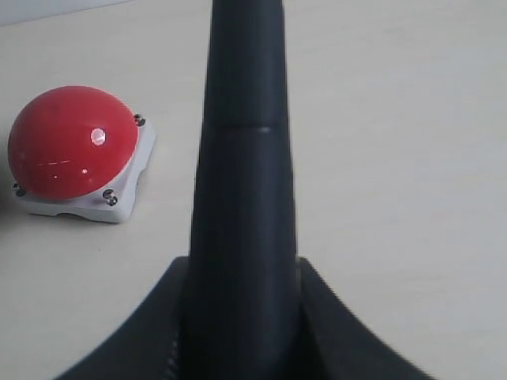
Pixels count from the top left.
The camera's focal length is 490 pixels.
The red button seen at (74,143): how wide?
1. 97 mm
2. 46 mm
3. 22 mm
1. 97 mm
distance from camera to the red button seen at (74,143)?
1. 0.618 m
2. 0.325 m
2. 0.325 m
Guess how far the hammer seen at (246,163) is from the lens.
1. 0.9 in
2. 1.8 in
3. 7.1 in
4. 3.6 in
4. 3.6 in
